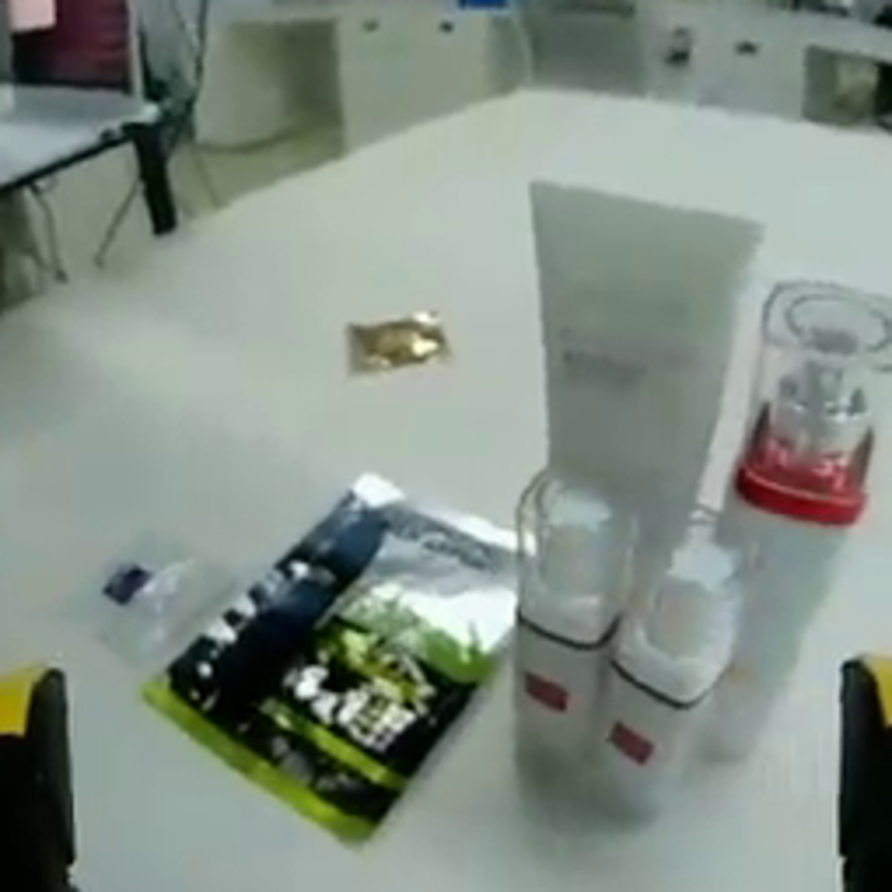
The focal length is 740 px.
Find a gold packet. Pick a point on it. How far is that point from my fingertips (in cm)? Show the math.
Where the fingertips would meet: at (514, 653), depth ≈ 12.8 cm
Gold packet: at (400, 344), depth ≈ 49.7 cm
Ahead = object depth - fingertip depth = 49.7 - 12.8 = 36.9 cm
Right of the fingertips ≈ -4.6 cm
Down from the fingertips ≈ -5.9 cm
Total distance = sqrt(ahead^2 + right^2 + down^2) = sqrt(36.9^2 + (-4.6)^2 + (-5.9)^2) = 37.7 cm
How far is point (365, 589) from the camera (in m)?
0.31
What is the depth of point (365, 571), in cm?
31.9
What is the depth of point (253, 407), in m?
0.44
